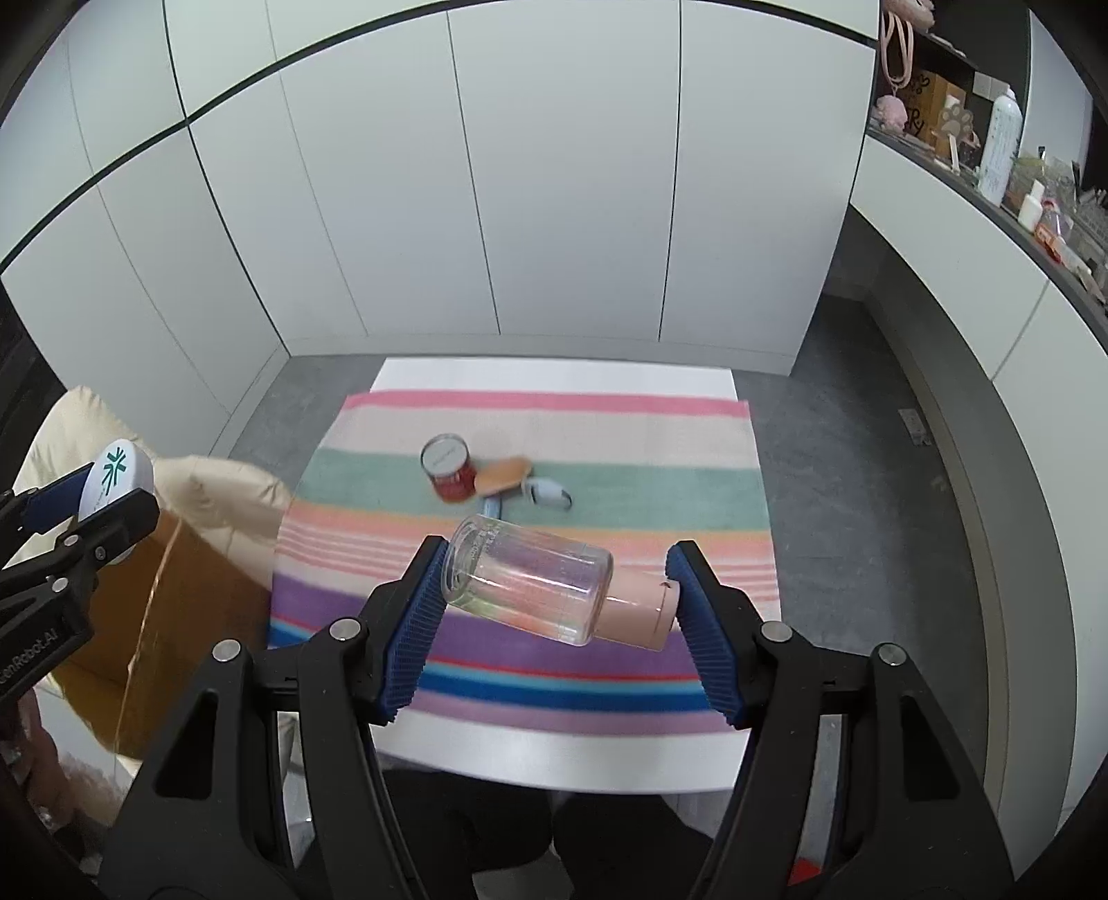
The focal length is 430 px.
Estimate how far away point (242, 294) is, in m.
1.126
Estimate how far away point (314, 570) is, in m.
0.435
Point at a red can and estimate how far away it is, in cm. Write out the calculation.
Location: (444, 457)
Edge pixels: (434, 437), (468, 499)
Size in the image = sqrt((468 - 434)**2 + (499 - 437)**2) = 71 px
Physical size ~ 8.0 cm
Depth = focal length * physical size / size in the image = 430 * 8.0 / 71 = 48.5 cm
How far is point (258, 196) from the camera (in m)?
0.885
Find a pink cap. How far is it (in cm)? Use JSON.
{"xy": [640, 607], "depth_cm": 9.4}
